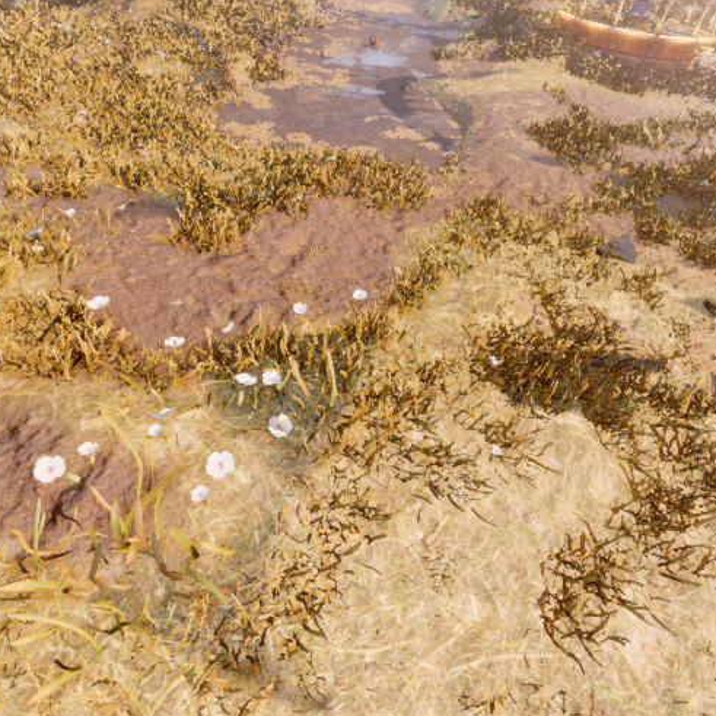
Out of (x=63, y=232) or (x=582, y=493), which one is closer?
(x=582, y=493)

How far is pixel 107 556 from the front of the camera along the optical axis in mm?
4166

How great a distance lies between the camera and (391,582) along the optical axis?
4.51m

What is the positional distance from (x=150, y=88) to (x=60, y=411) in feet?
39.5

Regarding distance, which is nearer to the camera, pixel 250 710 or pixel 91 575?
pixel 91 575

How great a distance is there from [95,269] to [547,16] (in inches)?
1090

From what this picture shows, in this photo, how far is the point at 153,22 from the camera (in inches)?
685

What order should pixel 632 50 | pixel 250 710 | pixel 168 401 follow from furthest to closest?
1. pixel 632 50
2. pixel 168 401
3. pixel 250 710

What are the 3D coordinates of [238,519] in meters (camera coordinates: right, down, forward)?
(-1.12, 1.53, 4.52)

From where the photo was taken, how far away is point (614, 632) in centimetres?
449

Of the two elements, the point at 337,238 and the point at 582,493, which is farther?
the point at 337,238

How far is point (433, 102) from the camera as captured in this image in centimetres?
1666

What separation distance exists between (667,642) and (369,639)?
2888 millimetres

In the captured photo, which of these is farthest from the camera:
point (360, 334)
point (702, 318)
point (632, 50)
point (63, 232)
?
point (632, 50)

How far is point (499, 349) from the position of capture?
6.44 metres

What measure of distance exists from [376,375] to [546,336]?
297 centimetres

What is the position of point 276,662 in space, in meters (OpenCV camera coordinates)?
(-0.68, 2.57, 4.02)

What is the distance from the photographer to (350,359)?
18.7ft

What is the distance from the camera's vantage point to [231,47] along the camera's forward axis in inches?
658

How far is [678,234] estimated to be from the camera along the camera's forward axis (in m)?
9.81

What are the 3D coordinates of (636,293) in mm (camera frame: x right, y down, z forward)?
(4944, -1142, 8037)

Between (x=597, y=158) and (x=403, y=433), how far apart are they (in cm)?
1121

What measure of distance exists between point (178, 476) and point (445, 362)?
340cm
